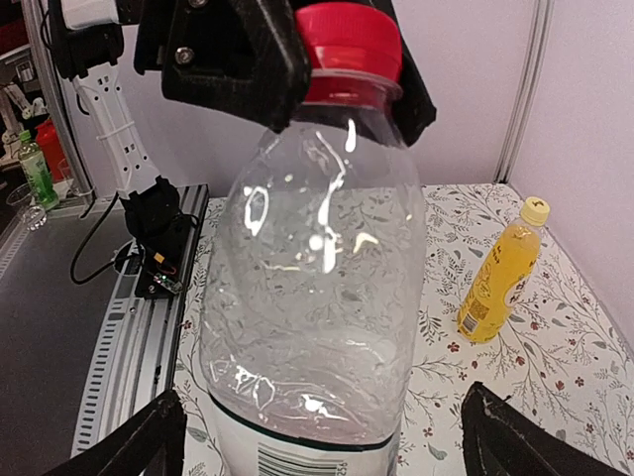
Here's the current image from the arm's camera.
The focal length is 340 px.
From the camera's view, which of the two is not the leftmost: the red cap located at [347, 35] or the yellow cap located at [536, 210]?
the yellow cap

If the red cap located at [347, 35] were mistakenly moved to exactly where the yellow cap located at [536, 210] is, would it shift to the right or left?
right

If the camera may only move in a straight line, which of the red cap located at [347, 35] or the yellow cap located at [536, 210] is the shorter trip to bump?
the red cap

